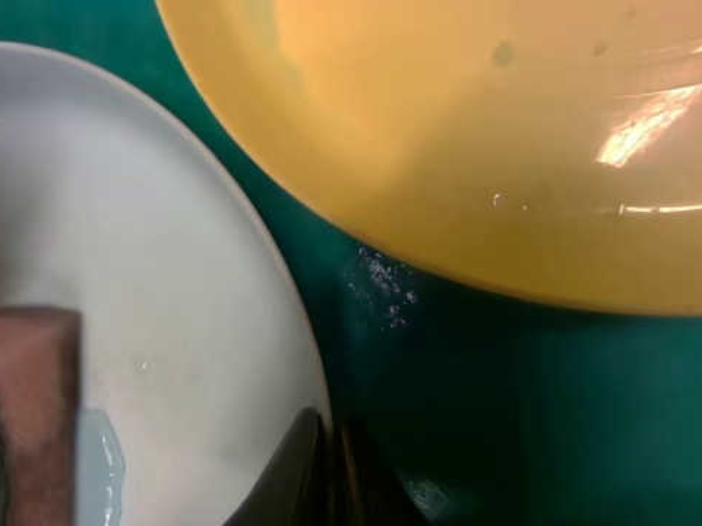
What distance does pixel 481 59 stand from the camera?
97mm

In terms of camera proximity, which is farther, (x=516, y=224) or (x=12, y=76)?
(x=12, y=76)

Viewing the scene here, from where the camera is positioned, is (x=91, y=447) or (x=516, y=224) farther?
(x=91, y=447)

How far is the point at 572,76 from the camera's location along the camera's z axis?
0.305 feet

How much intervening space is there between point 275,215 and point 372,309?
31mm

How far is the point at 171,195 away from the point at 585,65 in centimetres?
9.5

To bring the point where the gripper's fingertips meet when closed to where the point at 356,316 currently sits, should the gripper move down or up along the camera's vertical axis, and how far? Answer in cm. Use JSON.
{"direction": "up", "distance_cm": 2.3}

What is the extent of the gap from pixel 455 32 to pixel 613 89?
0.032 m

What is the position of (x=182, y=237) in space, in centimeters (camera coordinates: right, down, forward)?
(-4.2, -0.6, 11.6)

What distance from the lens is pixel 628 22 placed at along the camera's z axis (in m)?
0.090

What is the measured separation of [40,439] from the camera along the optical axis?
0.113m

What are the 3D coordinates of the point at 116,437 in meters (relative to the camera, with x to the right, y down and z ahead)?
(-0.062, 0.046, 0.122)

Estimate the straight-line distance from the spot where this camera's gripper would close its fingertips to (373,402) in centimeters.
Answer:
1.6

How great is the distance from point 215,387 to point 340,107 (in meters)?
0.072

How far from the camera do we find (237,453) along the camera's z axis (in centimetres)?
11.4

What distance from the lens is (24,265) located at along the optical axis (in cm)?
12.7

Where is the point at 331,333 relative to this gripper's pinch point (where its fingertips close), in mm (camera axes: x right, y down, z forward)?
(0, -18, 13)

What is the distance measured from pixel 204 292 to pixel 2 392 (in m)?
0.051

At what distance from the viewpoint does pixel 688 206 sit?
90mm

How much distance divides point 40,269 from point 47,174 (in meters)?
0.026

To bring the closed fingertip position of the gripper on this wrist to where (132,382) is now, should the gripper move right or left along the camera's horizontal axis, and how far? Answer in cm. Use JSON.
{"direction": "left", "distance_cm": 5.2}

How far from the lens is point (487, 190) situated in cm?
9.7

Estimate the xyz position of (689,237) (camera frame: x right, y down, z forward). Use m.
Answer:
(0.061, -0.005, 0.088)

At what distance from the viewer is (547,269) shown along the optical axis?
0.093 meters
